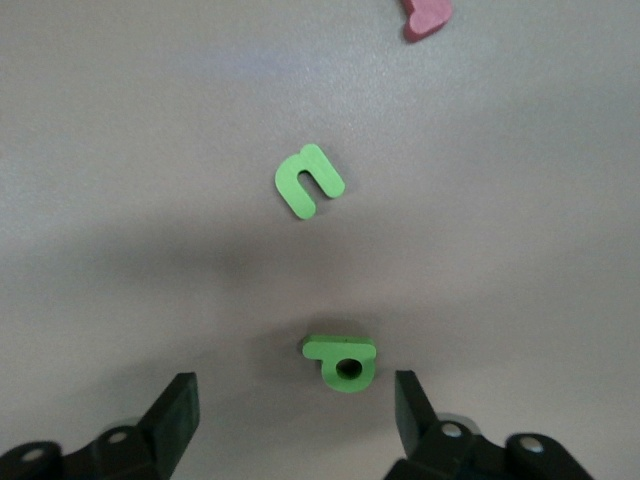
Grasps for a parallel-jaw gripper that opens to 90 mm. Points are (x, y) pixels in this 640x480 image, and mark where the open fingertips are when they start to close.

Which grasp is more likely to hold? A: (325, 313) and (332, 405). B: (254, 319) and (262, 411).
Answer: A

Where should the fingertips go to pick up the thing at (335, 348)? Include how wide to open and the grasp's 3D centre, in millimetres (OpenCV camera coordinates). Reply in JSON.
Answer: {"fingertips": [[335, 405], [338, 313]], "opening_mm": 45, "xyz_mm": [7, 54, 174]}

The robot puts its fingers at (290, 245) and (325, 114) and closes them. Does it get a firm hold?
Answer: Yes

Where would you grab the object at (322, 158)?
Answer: [[263, 214], [353, 147]]

